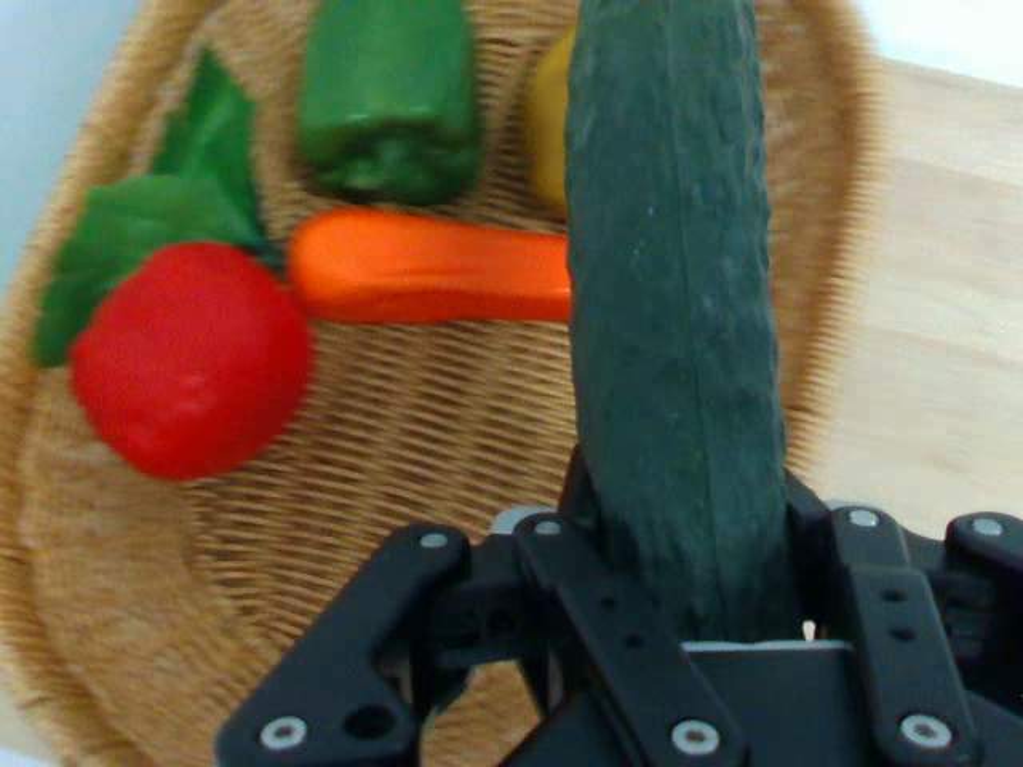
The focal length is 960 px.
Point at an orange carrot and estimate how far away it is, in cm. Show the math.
Location: (424, 266)
Edge pixels: (429, 218), (429, 323)
Apparent span = 323 − 218 = 105 px
True span ≈ 4.0 cm
Distance from the camera = focal length × true span / apparent span = 960 × 4.0 / 105 = 36.6 cm
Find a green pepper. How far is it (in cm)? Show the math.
Location: (387, 96)
Edge pixels: (299, 103), (477, 103)
Apparent span = 477 − 299 = 178 px
True span ≈ 6.4 cm
Distance from the camera = focal length × true span / apparent span = 960 × 6.4 / 178 = 34.5 cm
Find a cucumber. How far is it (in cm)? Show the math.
Location: (672, 288)
Edge pixels: (571, 326), (770, 313)
Apparent span = √((770 − 571)² + (326 − 313)²) = 199 px
True span ≈ 3.3 cm
Distance from the camera = focal length × true span / apparent span = 960 × 3.3 / 199 = 15.9 cm
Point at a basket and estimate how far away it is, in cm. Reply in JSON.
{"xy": [402, 464], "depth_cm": 36.5}
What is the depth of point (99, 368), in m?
0.315
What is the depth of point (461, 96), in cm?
35.5
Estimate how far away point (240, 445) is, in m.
0.331
